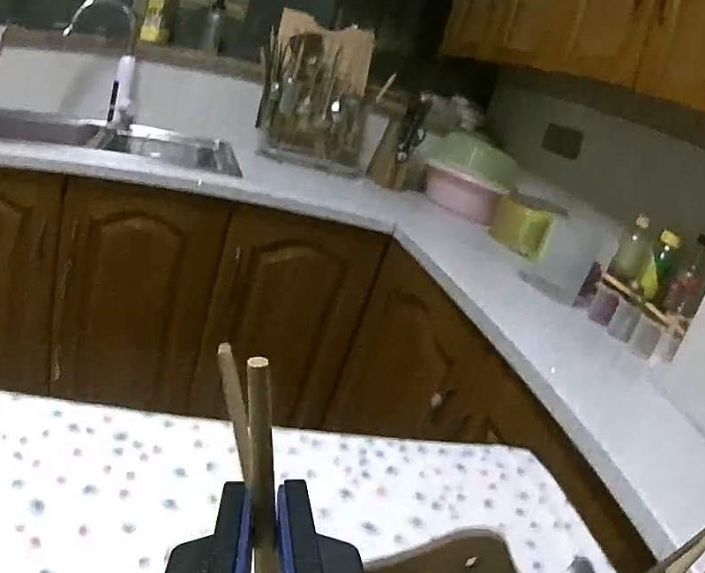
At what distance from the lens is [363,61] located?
1.474 m

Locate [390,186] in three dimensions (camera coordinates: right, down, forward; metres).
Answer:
(0.116, -0.293, 1.586)

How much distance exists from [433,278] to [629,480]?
0.565m

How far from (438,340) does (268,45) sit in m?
0.932

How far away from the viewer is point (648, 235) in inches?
43.48

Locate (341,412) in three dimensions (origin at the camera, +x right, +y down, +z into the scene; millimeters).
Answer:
(-23, 306, 1309)

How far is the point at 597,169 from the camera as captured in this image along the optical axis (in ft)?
4.534

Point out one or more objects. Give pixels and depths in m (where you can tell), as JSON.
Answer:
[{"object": "chopstick", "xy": [260, 486], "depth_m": 0.111}, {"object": "sink", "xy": [71, 133]}]

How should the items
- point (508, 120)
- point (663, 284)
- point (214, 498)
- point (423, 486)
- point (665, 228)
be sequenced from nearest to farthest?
1. point (214, 498)
2. point (423, 486)
3. point (663, 284)
4. point (665, 228)
5. point (508, 120)

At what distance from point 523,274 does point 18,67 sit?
1.462m

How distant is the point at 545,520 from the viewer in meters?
0.486

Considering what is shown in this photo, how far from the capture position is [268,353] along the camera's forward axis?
1.278 m

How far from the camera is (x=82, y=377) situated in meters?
1.163

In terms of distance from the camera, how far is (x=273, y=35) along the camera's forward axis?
138.4 centimetres

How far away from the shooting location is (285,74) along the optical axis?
1.366m

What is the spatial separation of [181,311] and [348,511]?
0.851 meters

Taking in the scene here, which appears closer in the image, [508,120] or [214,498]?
[214,498]

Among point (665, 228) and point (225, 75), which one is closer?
point (665, 228)
